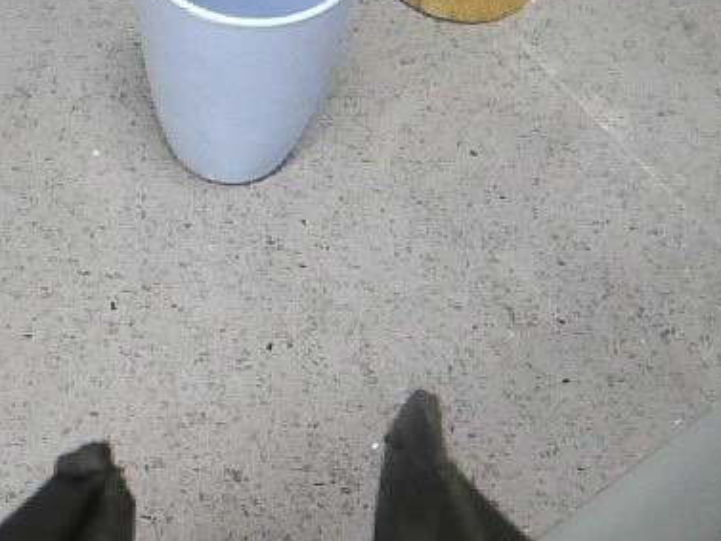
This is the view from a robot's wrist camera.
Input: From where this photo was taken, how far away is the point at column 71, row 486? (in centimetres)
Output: 10.0 cm
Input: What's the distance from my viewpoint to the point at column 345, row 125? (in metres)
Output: 0.417 m
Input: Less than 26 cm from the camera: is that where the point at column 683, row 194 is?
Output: Nope
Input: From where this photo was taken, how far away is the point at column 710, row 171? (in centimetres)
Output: 44.0 cm
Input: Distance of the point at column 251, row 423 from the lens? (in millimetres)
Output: 338 mm
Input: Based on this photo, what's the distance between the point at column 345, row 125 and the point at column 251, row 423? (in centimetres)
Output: 14.7 cm
